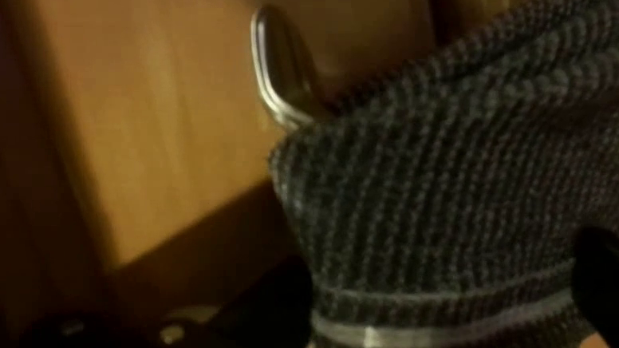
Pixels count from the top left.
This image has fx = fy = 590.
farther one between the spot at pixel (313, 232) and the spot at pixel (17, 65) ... the spot at pixel (313, 232)
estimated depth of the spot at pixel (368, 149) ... 123 millimeters
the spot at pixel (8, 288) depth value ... 107 millimeters
